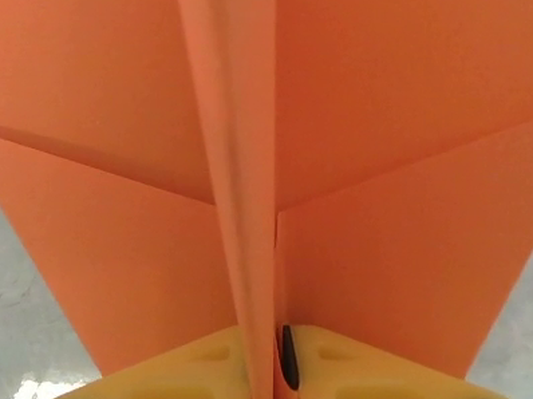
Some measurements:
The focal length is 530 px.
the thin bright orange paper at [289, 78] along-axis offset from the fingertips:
0.4 in
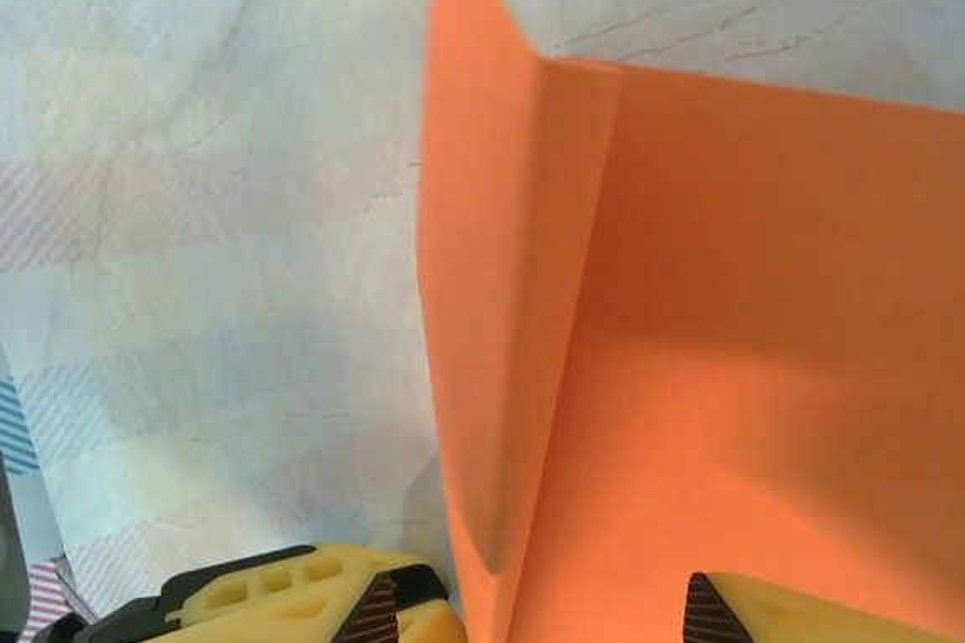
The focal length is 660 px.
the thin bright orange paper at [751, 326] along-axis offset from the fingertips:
1.0 in
